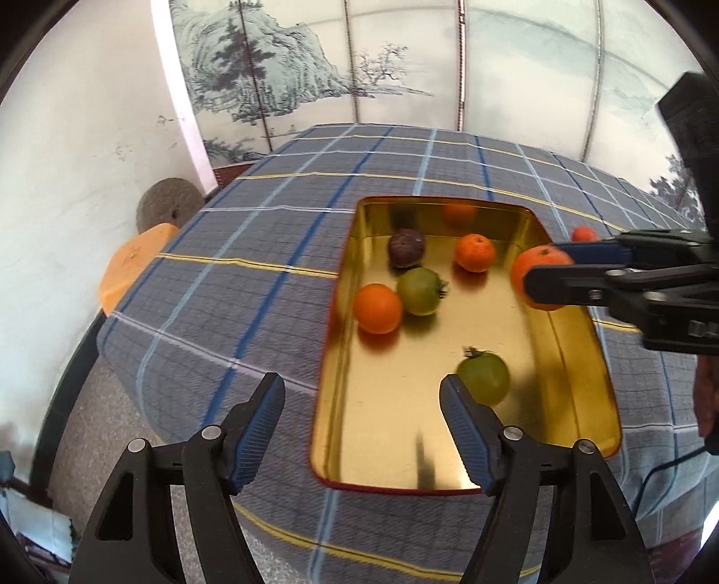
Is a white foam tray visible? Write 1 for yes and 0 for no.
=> 0
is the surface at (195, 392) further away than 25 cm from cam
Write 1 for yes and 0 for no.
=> 0
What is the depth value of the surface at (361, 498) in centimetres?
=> around 14.1 cm
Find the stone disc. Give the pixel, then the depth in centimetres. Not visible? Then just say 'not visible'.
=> (168, 202), 119.2 cm
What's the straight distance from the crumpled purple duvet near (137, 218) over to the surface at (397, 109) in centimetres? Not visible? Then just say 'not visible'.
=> not visible
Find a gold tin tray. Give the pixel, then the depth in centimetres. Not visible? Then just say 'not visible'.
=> (386, 449), 15.6 cm
